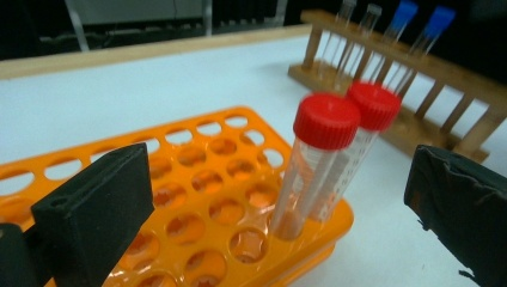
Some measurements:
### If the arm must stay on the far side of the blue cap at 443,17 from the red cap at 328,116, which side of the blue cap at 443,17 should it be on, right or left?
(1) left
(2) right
2

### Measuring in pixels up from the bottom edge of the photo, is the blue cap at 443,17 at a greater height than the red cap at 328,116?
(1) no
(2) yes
2

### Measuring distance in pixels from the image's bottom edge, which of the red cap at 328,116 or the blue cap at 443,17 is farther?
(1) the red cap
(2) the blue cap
2

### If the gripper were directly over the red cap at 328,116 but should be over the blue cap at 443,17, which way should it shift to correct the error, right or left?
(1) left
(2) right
2

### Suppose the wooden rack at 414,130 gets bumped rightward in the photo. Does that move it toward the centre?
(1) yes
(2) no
2

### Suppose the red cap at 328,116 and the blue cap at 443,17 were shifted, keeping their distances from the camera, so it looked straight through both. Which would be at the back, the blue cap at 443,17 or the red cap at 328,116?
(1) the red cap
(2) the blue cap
2

